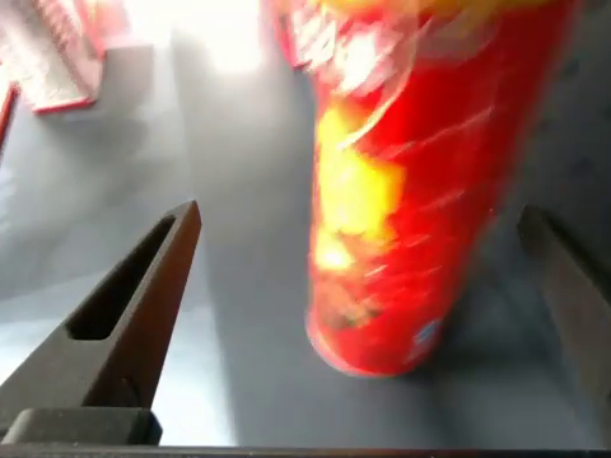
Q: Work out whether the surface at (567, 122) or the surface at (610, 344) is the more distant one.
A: the surface at (567, 122)
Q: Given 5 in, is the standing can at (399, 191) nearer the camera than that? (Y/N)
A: Y
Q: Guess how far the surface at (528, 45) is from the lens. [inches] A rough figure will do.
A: about 3 in
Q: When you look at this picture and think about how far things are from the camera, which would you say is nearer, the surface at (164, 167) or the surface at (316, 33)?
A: the surface at (316, 33)
